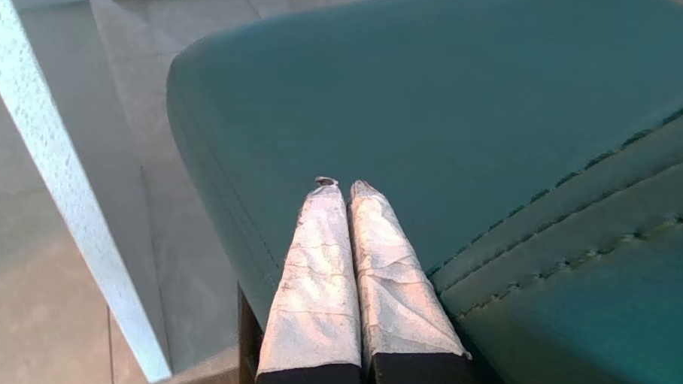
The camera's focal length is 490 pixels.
how far away is the point at (177, 265) from the point at (1, 254)
Measure in centimeters.
40.4 cm
Find the distance between the point at (118, 37) and the camera. Measure in centimeters.
177.5 cm
what is distance between the point at (9, 4) and the point at (118, 37)
Measure in centimeters.
153.9 cm
Am I right that the point at (9, 4) is closer to the camera than the point at (118, 21), or not? (Y/N)
Y
Camera distance of the point at (177, 265) in centimeters?
100.1 cm
